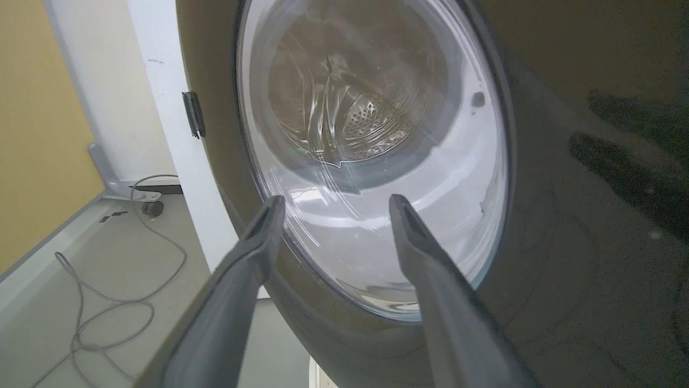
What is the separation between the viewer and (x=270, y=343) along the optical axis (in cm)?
55.1

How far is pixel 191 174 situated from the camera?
431mm

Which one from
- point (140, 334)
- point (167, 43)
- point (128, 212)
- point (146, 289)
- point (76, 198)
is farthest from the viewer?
point (128, 212)

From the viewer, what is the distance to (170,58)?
0.34 metres

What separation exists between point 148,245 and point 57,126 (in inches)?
17.32

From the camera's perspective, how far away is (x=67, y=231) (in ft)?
2.58

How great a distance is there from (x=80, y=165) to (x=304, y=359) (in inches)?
36.36

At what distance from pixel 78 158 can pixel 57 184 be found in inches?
4.15

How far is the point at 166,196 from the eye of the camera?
1029 millimetres

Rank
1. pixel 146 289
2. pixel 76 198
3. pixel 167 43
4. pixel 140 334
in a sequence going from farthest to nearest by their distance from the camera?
pixel 76 198, pixel 146 289, pixel 140 334, pixel 167 43

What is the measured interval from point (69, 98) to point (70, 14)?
242 mm

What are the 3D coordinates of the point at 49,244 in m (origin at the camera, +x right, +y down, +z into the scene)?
(-0.859, 0.170, 0.723)

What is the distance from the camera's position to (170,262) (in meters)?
0.74

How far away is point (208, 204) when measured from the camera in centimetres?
46.4

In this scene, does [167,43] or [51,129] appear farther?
[51,129]

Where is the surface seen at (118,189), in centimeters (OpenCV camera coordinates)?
(-81.2, 0.8, 93.0)

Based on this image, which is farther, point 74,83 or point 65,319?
point 74,83

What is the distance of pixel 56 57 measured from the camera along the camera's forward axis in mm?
704

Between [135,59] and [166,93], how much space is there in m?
0.61

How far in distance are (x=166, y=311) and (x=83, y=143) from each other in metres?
0.65

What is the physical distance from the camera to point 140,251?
2.556ft

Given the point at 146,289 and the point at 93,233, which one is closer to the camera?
the point at 146,289

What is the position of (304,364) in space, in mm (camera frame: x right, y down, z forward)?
(-75, 354, 517)
